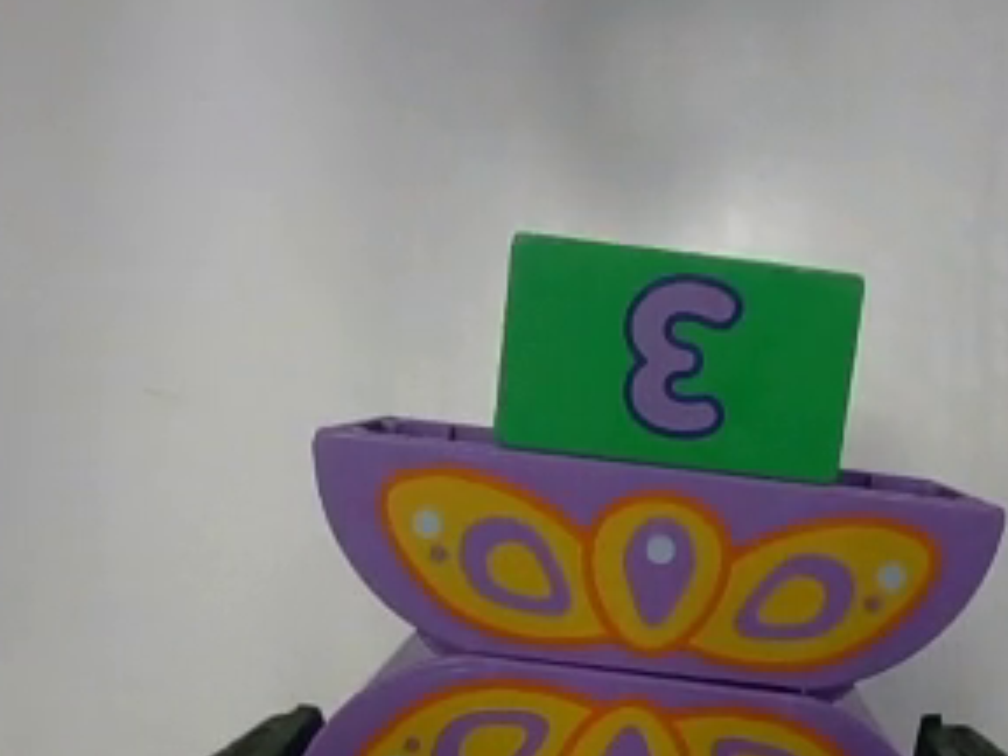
**What's the end-to-end length of the green lego? Tell me briefly.**
Around 3.1cm, longest side.

**Hey, how wide's the green lego? Tell me briefly.**
Roughly 1.9cm.

